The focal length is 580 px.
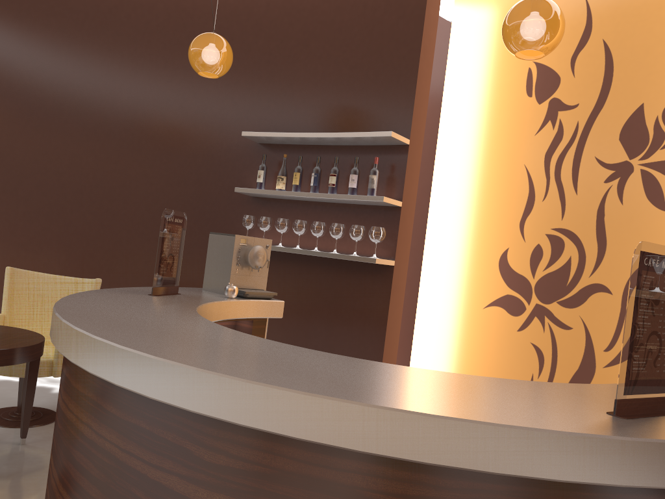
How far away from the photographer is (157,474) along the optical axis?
1.40 m

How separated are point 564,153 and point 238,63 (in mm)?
2724

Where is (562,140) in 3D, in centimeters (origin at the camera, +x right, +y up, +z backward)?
(164, 77, -409)

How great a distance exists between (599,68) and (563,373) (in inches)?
82.6

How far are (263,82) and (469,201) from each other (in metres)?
1.96

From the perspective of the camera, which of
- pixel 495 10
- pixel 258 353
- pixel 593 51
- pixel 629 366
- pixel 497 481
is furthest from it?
pixel 495 10

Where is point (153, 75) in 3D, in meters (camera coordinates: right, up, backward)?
(-1.59, 1.54, -5.11)

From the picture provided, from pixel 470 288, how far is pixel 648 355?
10.3ft

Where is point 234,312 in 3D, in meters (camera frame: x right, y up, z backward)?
(-0.51, -0.33, -2.98)

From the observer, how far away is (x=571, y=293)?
155 inches

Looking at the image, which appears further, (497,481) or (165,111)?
(165,111)

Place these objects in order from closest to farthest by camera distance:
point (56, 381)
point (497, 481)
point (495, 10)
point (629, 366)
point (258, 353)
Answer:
point (497, 481)
point (629, 366)
point (258, 353)
point (495, 10)
point (56, 381)

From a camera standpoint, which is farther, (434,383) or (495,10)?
(495,10)

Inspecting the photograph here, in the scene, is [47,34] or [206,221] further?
[47,34]

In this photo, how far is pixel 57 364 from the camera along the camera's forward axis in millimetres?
3854

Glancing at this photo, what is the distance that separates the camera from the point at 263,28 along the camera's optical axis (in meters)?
4.82

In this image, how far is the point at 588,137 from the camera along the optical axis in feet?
13.0

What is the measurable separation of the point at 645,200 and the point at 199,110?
352 centimetres

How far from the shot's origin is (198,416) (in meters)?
1.35

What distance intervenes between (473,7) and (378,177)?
185 cm

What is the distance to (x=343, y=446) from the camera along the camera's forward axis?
1.17 metres

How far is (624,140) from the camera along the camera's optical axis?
149 inches

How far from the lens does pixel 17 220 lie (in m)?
5.26
